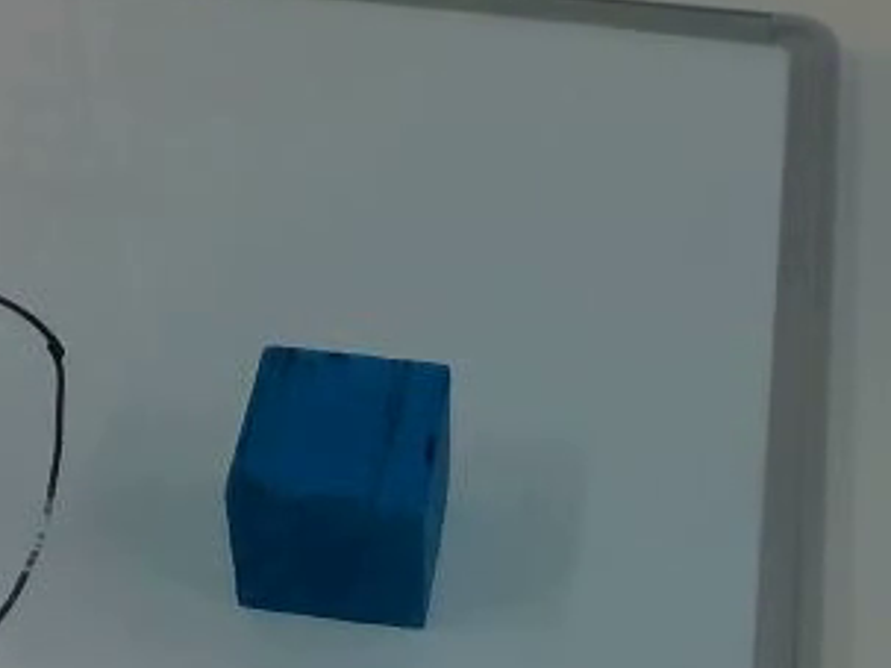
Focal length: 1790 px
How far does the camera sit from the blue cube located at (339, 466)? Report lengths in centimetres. The depth is 43.7 centimetres.
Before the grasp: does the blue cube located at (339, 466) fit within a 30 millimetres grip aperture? no
